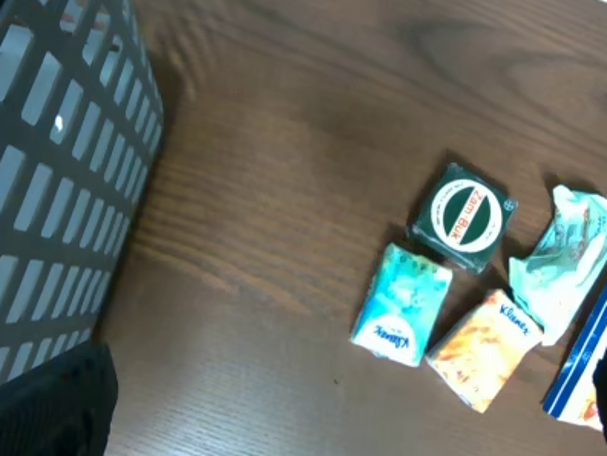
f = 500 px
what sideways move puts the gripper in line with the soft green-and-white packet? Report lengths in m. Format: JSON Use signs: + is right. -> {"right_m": 0.145}
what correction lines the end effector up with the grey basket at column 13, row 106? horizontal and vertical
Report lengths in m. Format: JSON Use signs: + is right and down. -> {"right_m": -0.111, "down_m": -0.026}
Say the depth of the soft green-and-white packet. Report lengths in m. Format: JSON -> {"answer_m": 0.362}
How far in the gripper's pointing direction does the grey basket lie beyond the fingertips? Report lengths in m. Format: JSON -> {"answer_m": 0.088}
